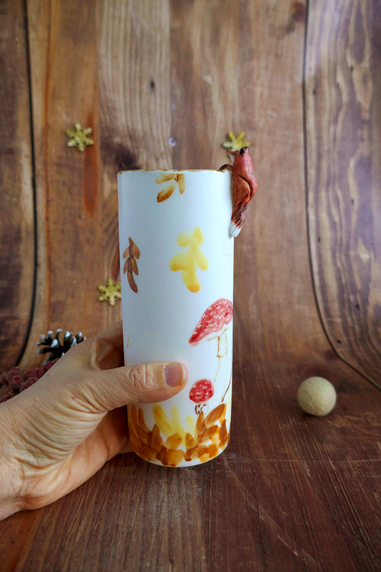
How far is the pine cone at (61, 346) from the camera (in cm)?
34.9
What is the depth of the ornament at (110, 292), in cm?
39.2
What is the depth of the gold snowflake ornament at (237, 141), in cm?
44.8
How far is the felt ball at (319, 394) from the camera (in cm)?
29.0
